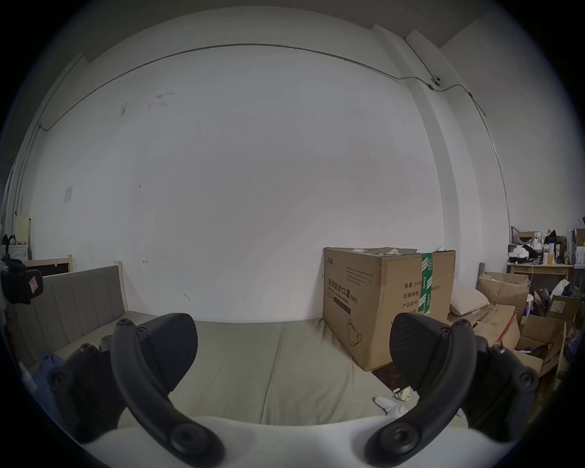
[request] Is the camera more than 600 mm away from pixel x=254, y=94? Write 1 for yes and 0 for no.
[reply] 1
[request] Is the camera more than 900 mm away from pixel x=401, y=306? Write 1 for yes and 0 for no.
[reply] 0
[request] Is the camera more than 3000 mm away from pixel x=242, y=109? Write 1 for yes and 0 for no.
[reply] 0
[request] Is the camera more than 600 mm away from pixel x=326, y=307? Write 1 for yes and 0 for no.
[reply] 1
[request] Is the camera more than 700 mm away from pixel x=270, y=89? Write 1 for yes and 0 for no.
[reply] 1
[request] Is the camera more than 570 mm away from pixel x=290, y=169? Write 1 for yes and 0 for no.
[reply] 1
